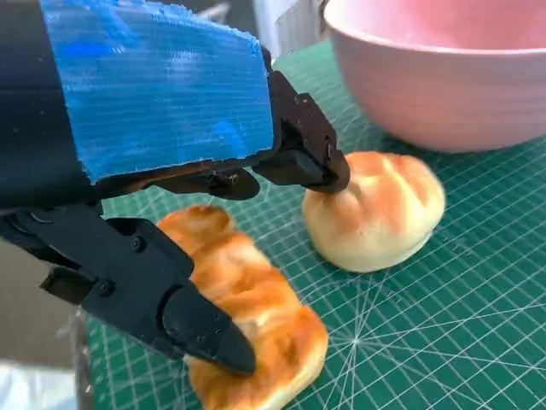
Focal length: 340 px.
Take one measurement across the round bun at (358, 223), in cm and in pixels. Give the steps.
Real size: about 7.9 cm
Endpoints: (323, 256), (424, 164)
Size in pixels = sqrt((424 - 323)^2 + (256 - 164)^2) = 137 px
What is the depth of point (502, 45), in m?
0.276
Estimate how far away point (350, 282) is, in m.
0.190
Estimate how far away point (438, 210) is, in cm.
17.8
